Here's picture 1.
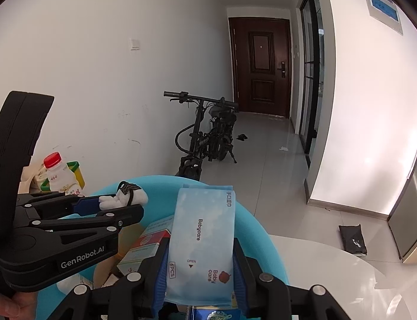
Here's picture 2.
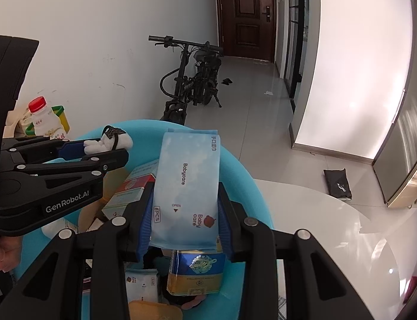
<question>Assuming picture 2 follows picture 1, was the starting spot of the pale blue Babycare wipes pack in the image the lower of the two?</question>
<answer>Yes.</answer>
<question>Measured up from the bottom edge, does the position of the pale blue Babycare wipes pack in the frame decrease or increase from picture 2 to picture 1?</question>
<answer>Decrease.</answer>
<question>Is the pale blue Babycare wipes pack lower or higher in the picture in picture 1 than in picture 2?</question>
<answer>Lower.</answer>
